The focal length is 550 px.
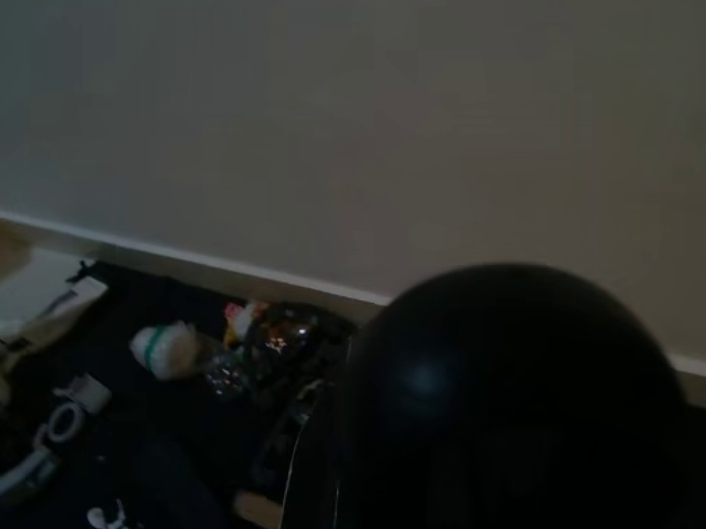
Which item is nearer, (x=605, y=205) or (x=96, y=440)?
(x=605, y=205)

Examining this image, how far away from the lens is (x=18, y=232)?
2.898 ft

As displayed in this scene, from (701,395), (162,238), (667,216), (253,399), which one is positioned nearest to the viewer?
(667,216)

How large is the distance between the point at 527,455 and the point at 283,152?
0.438 metres

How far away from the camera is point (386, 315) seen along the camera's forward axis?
102 millimetres

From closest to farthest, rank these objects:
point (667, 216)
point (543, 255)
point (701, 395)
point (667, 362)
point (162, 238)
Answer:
1. point (667, 362)
2. point (667, 216)
3. point (543, 255)
4. point (701, 395)
5. point (162, 238)

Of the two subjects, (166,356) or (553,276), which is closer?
(553,276)

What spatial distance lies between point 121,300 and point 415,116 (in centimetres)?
55.0

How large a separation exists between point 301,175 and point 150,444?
36.0 centimetres

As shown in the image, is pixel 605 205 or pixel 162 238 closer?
pixel 605 205

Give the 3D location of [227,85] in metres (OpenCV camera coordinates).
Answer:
(-0.106, -0.149, 0.450)

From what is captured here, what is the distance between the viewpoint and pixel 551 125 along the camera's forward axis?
36.6cm

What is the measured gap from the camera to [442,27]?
0.338m

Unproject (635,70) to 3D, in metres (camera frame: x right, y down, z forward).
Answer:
(0.170, -0.117, 0.315)

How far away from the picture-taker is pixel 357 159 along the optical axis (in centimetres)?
46.2

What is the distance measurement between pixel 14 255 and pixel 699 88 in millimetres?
963

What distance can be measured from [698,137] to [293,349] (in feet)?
1.481

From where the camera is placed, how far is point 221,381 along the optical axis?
0.636 m

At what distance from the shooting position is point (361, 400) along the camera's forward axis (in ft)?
0.295

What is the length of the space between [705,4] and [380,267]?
37.1 cm

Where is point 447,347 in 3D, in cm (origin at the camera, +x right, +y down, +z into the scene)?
(1.4, 1.3, 8.3)

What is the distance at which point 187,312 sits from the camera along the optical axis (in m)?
0.734

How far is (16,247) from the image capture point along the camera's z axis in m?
0.910
